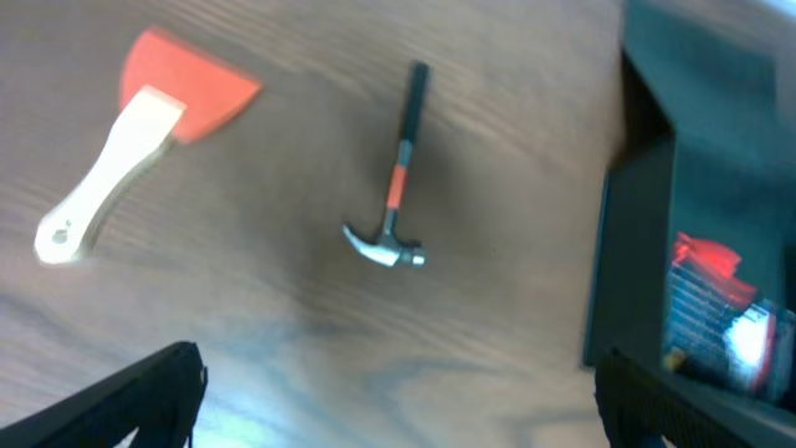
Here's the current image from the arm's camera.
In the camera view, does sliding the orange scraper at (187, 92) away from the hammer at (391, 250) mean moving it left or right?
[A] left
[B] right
[A]
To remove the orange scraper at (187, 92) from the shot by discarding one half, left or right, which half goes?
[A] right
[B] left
[B]
